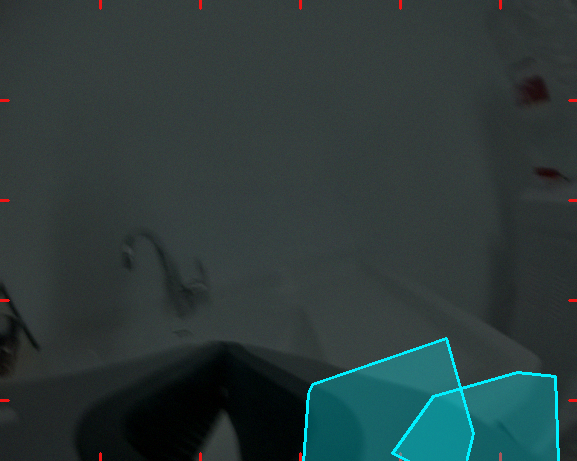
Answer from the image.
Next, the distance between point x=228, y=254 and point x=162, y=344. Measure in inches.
11.4
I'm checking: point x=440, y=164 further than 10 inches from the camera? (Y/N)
Y
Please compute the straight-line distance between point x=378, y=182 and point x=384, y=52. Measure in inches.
15.4
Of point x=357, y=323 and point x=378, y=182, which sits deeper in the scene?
point x=378, y=182
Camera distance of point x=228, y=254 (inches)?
24.6
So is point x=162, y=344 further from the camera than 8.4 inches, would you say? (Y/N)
Y
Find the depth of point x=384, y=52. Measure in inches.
23.6
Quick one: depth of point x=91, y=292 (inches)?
22.9
